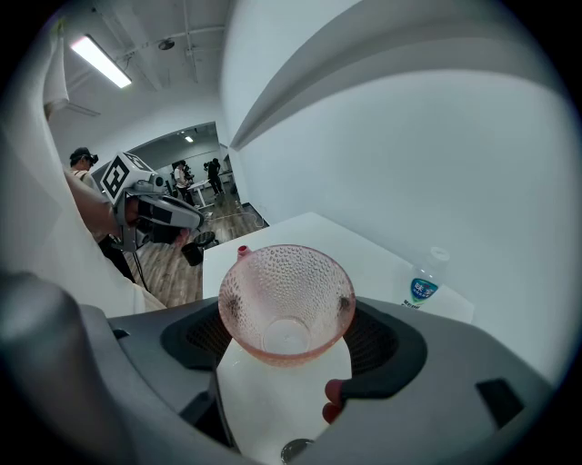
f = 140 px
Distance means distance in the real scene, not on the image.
[INFO] distance from the spot at (193,237) to the spot at (194,147): 3.97 m
[INFO] deeper of the cup at (286,303) and the spot at (193,237): the spot at (193,237)
[INFO] far object the spot at (275,108) vs the spot at (166,268): the spot at (166,268)
[INFO] direct distance the spot at (296,298)–the cup at (286,303): 0.01 m
[INFO] the spot at (347,197) depth (from camera): 0.57 m
[INFO] measured depth of the spot at (213,155): 4.50 m
[INFO] depth separation the spot at (296,298) to the spot at (194,147): 3.95 m
[INFO] line length the spot at (166,268) to the spot at (213,155): 4.59 m
